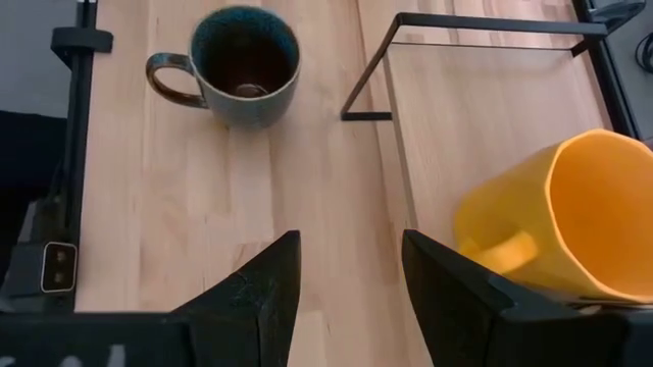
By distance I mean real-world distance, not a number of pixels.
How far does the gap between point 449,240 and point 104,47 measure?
426mm

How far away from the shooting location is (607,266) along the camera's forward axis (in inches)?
7.71

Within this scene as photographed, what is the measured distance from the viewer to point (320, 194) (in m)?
0.393

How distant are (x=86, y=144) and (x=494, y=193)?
0.396m

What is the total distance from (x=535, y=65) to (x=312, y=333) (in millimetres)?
345

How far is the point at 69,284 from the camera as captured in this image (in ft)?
1.001

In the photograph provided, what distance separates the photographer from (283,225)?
0.375m

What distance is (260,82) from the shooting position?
1.279 ft

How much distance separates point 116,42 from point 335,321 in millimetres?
413

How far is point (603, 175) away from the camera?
0.665 feet

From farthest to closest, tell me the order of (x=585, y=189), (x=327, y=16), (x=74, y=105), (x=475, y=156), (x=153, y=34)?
(x=327, y=16)
(x=153, y=34)
(x=74, y=105)
(x=475, y=156)
(x=585, y=189)

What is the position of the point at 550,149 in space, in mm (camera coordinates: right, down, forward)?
(121, -19, 176)

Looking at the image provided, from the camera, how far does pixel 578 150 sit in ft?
0.629

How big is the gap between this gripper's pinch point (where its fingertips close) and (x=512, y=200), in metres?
0.123

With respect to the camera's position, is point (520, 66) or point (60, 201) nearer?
point (520, 66)

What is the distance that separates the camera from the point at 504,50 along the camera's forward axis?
309 millimetres

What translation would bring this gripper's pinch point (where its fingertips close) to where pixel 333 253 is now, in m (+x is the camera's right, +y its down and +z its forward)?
(-0.001, 0.059, 0.268)

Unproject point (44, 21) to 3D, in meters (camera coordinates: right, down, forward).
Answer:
(-0.325, -0.189, 0.384)

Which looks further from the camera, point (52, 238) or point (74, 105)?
point (74, 105)

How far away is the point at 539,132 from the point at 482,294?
287 millimetres

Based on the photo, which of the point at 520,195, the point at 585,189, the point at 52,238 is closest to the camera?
the point at 520,195

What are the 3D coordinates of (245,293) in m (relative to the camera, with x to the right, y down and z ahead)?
(-0.016, 0.022, 0.067)

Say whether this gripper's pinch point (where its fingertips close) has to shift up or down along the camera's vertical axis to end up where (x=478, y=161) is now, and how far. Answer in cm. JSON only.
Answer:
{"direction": "up", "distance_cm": 3.7}

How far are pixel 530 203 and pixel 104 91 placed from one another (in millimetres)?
428

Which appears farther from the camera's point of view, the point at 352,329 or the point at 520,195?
the point at 352,329

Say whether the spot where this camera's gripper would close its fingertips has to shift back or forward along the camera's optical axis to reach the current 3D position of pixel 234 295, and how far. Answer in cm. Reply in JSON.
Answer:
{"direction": "back", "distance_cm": 4.3}

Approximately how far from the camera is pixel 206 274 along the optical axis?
346mm
